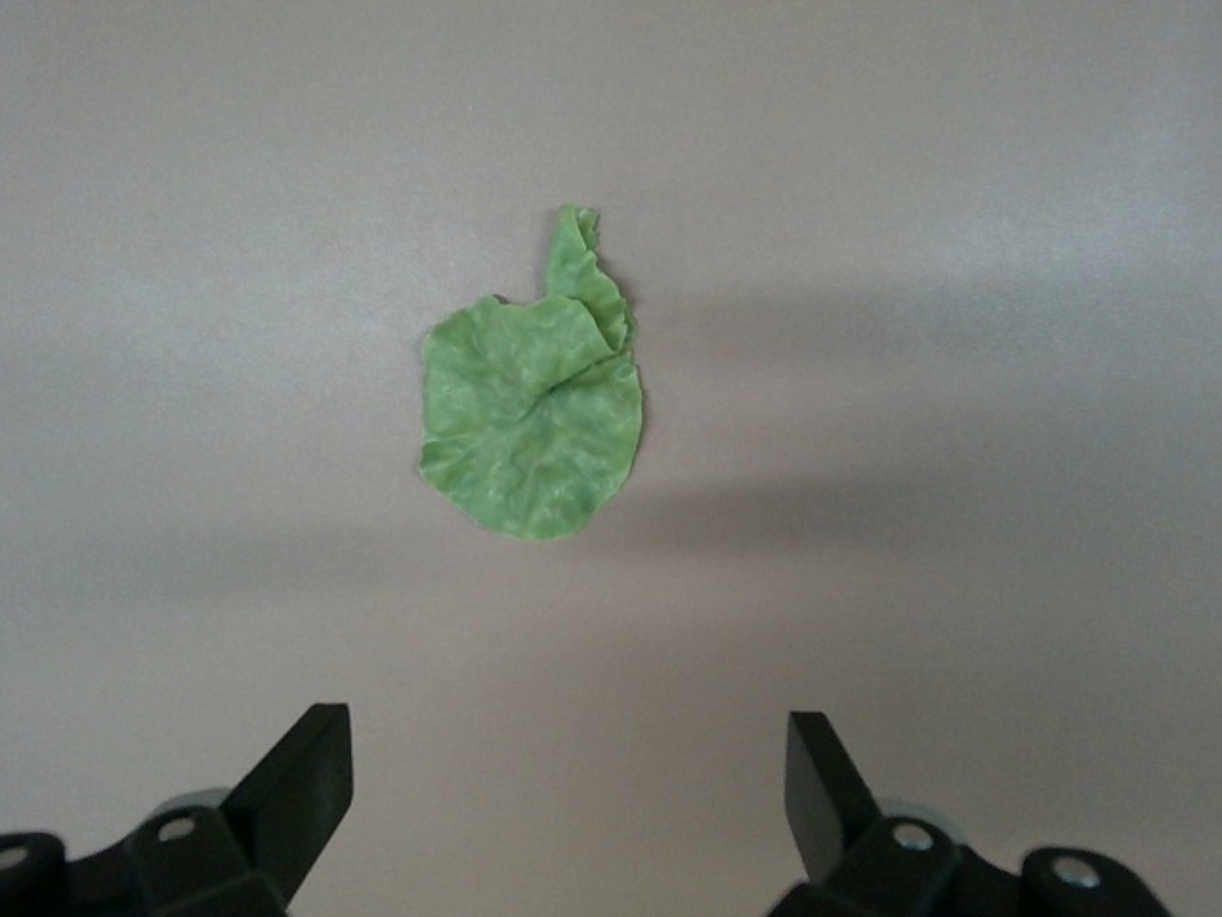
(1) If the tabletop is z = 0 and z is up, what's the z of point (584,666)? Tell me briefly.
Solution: Relative to the tabletop, the height of point (584,666) is 0.0 cm.
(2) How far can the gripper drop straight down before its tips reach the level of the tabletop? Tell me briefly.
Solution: To bring its tips level with the tabletop, the hand must descend 19.7 cm.
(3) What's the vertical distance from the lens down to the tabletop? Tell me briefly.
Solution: The camera is 34.6 cm above the tabletop.
